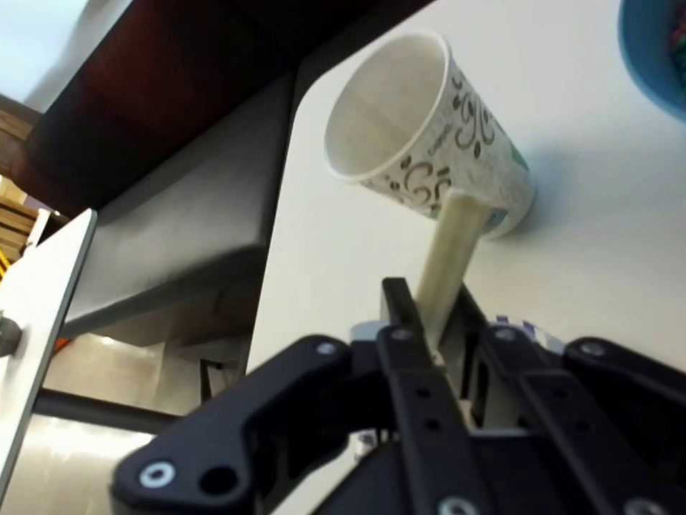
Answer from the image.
shallower of the surface at (417, 207) and the pale stick near (454, 249)	the pale stick near (454, 249)
the surface at (22, 151) camera range	181.9 cm
which farther the surface at (417, 64) or the surface at (490, 46)	the surface at (490, 46)
est. distance the pale stick near (454, 249) to the surface at (598, 249)	17.9 cm
the surface at (124, 218) camera distance	176.9 cm
